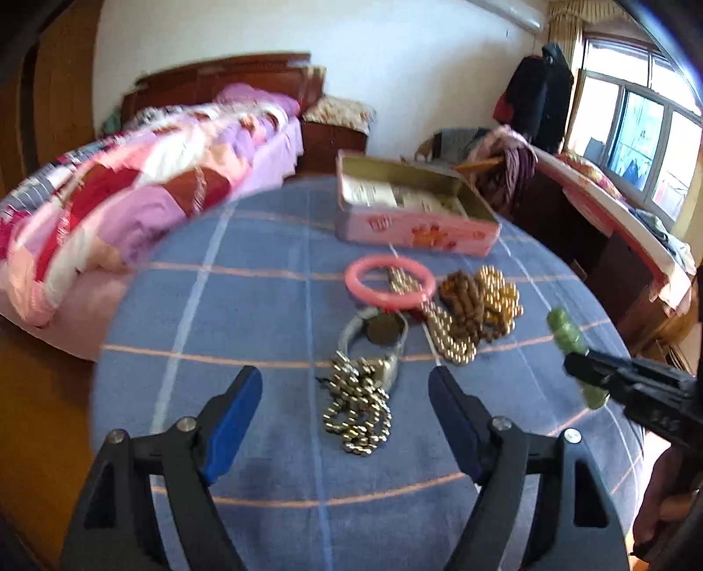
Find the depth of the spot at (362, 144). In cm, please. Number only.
183.6

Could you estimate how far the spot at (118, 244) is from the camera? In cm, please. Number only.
36.6

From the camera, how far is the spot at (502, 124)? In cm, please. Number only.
167.7

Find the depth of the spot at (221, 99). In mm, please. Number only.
1454

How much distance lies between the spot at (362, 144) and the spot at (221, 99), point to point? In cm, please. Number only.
117.1

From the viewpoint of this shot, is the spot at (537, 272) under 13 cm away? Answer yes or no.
No

